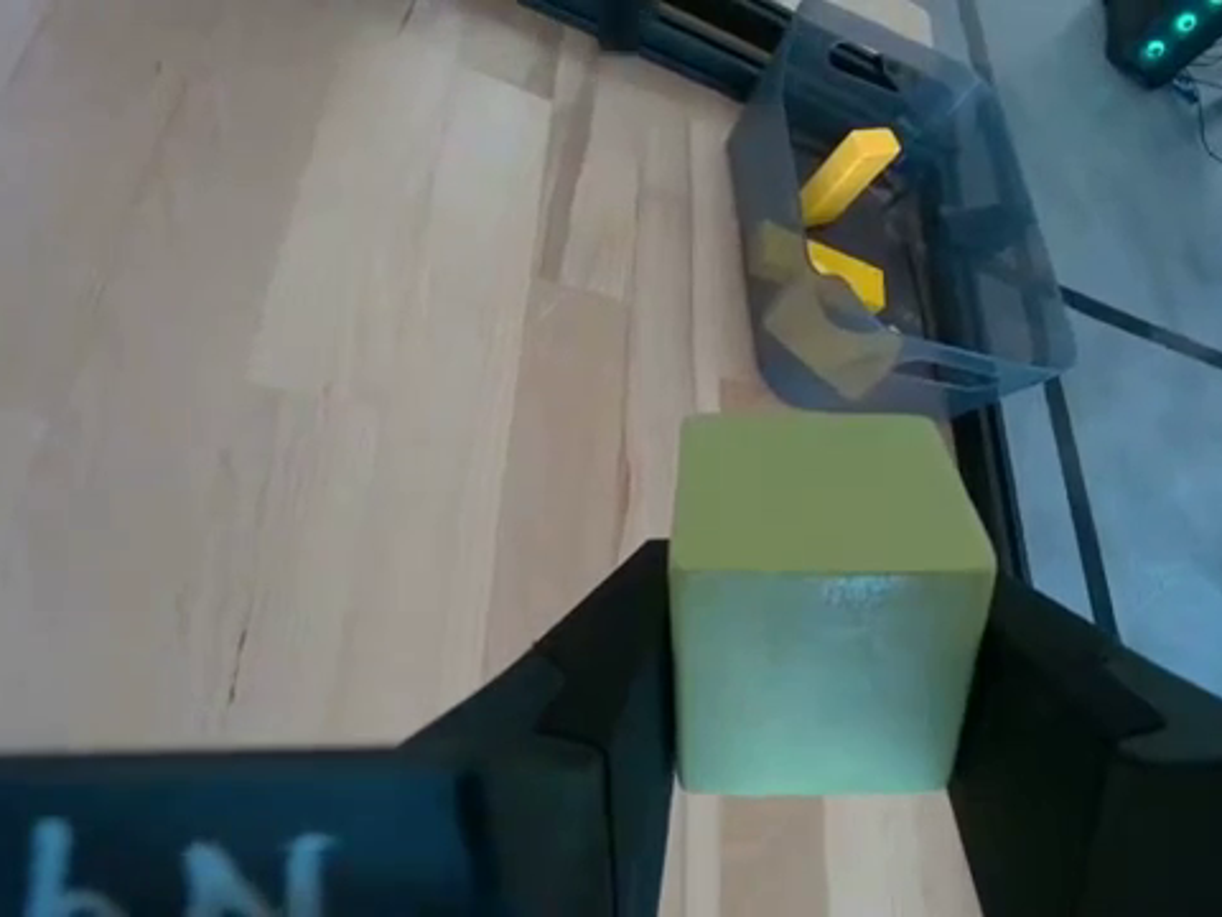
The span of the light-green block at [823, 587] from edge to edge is 0.03 metres.
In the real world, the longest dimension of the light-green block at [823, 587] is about 0.04 metres.
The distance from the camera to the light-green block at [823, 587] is 0.08 metres.
